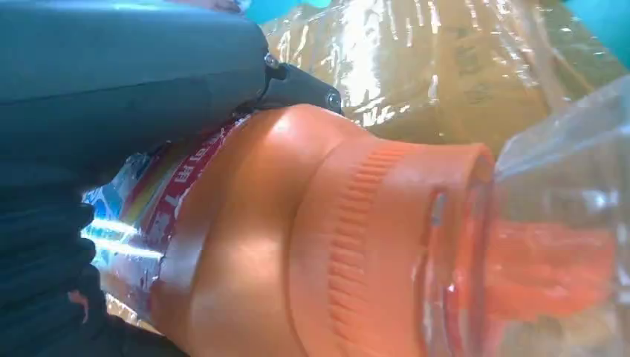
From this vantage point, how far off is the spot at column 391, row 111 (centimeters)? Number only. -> 21.8
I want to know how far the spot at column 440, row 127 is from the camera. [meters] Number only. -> 0.189
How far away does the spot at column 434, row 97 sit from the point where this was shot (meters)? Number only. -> 0.208
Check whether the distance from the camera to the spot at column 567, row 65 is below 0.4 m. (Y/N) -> Y
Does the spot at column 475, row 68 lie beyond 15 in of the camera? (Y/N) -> N
